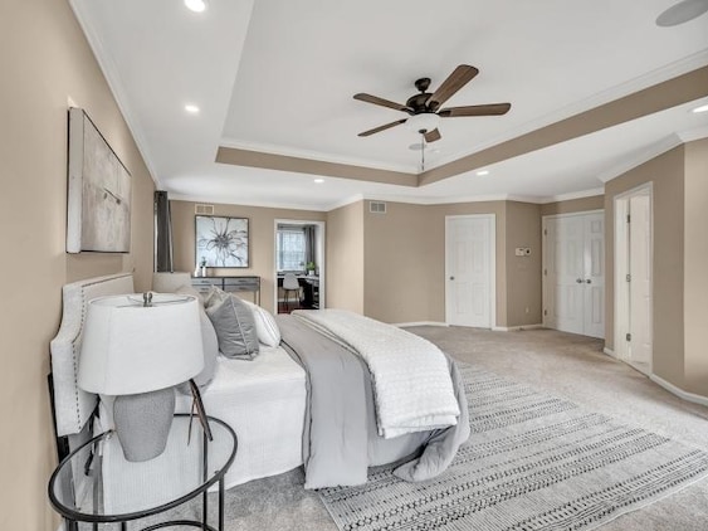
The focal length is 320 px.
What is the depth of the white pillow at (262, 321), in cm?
210.2
